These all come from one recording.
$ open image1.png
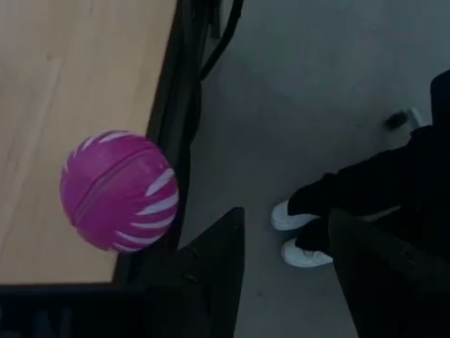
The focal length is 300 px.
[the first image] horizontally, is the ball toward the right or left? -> Left
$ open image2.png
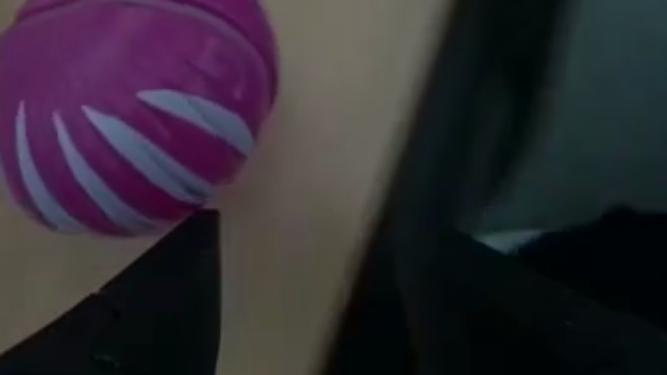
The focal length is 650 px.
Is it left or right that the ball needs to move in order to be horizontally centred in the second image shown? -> Right
